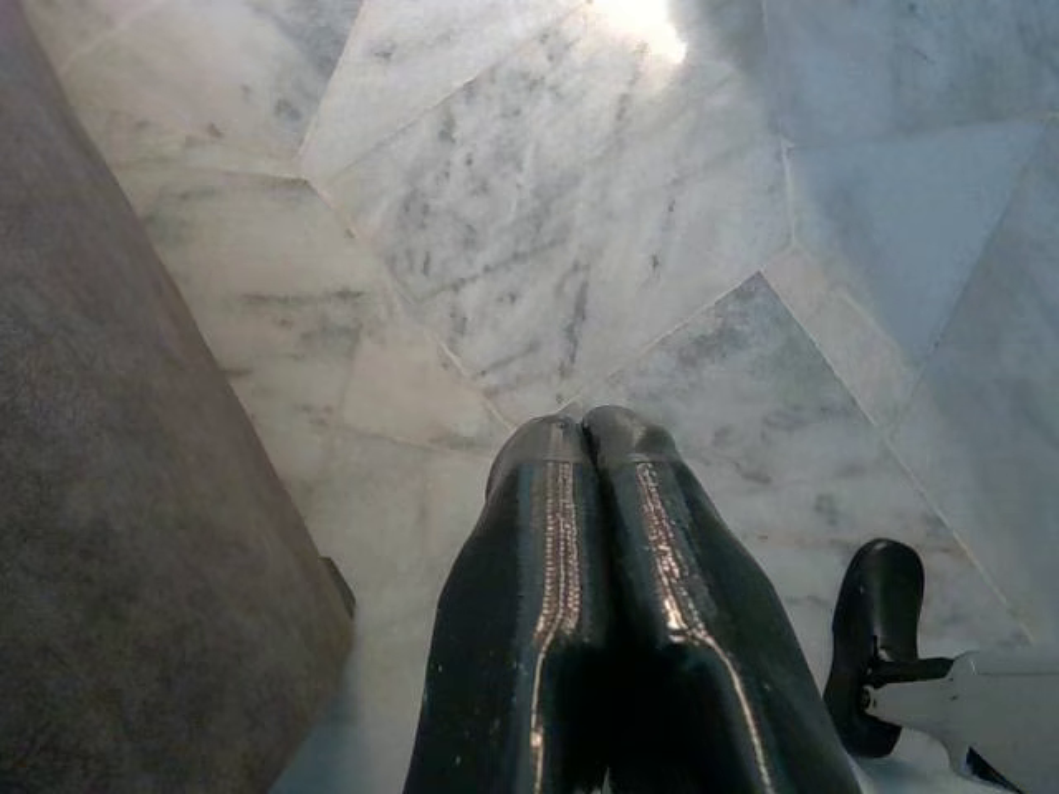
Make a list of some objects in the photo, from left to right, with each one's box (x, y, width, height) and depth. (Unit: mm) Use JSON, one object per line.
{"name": "brown sofa", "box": [0, 0, 351, 794], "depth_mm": 247}
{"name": "white office chair", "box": [824, 539, 235, 255], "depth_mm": 454}

